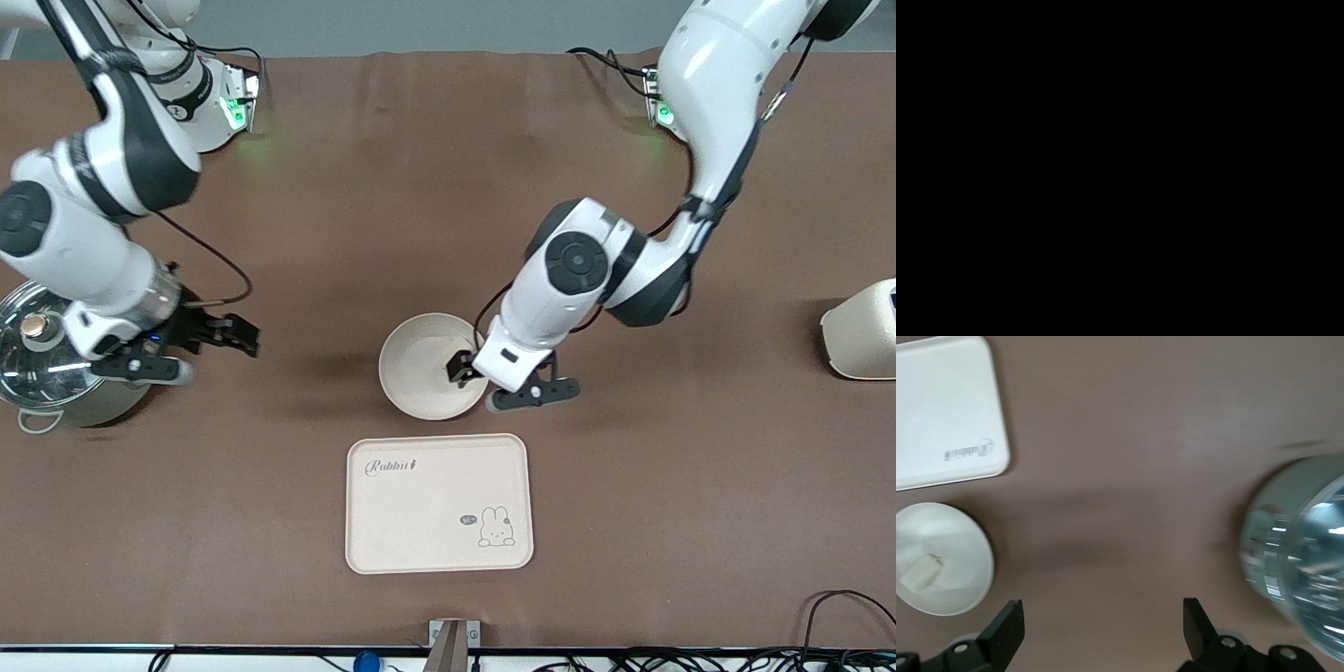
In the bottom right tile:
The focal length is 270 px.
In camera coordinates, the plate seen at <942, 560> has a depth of 47.3 cm.
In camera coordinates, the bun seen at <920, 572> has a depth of 46.6 cm.
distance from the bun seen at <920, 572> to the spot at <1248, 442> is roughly 58.0 cm
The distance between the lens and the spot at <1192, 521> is 42.4 cm.
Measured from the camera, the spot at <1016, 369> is 41.2 cm away.
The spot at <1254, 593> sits 43.3 cm from the camera.
